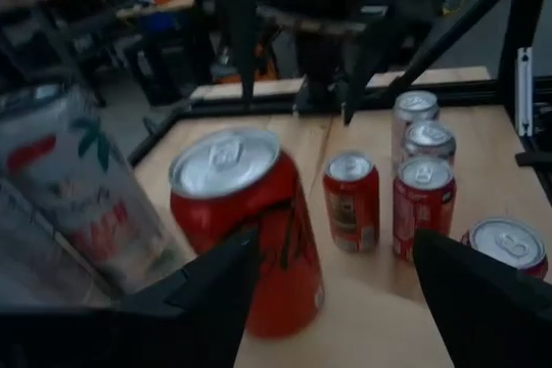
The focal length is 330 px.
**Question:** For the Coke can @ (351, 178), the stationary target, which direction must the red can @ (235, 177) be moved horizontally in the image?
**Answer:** right

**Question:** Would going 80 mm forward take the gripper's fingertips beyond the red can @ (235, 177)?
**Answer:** yes

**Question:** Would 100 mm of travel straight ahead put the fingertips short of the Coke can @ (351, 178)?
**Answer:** yes

